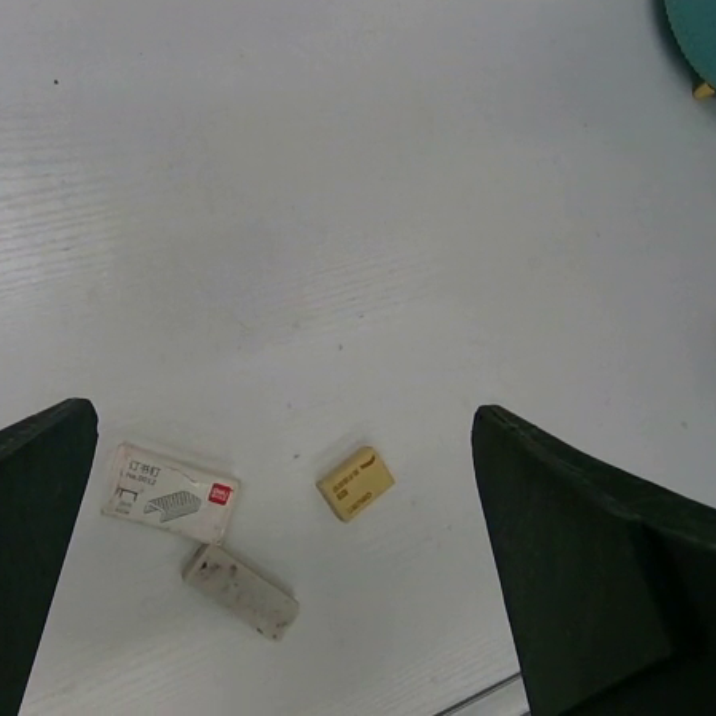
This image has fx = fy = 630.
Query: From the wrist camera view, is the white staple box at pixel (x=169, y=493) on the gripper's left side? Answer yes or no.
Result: yes
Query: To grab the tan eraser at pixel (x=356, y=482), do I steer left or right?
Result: Right, that's it.
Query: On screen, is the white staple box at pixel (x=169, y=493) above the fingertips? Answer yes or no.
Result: No.
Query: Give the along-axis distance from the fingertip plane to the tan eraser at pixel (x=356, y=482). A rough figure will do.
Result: Around 6 centimetres to go.
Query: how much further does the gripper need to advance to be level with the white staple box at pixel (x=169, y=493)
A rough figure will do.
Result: 4 centimetres ahead.
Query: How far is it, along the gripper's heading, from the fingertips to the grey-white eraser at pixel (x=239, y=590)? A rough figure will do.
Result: 1 centimetre along the approach axis.
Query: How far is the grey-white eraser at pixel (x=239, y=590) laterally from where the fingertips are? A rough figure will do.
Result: My estimate is 2 centimetres left.
